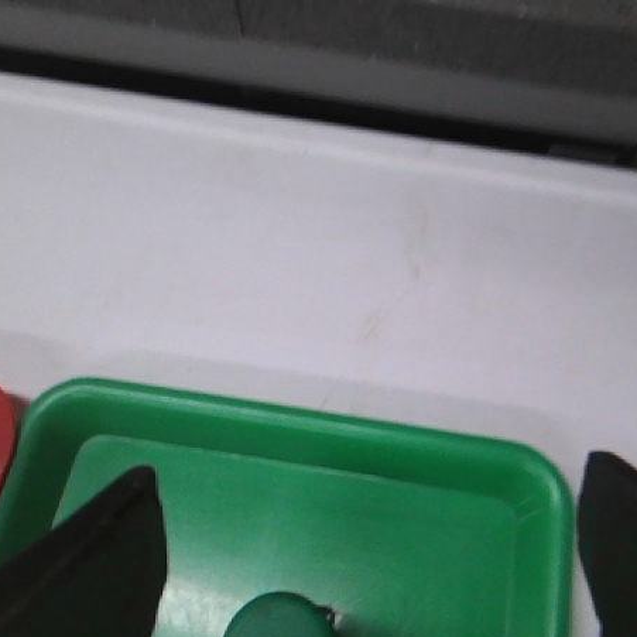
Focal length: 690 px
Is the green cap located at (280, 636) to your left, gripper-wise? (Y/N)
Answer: Y
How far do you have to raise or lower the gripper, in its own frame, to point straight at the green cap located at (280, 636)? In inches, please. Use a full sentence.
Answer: The up/down move of the end effector in its own frame that lines it up with the green cap located at (280, 636) is 4.2 inches down.
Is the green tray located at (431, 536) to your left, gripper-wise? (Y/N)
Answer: N
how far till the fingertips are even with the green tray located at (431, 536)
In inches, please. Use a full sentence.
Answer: The fingertips would come level with the green tray located at (431, 536) after a forward move of 6.5 inches.
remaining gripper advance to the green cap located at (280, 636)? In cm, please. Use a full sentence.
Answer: The forward distance from the fingertips along the gripper's axis to the green cap located at (280, 636) is 8.2 centimetres.
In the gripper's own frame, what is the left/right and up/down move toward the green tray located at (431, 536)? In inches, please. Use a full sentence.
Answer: Aligning the claw with the green tray located at (431, 536) in the gripper's own frame takes 1.0 inches to the right and 5.2 inches down.
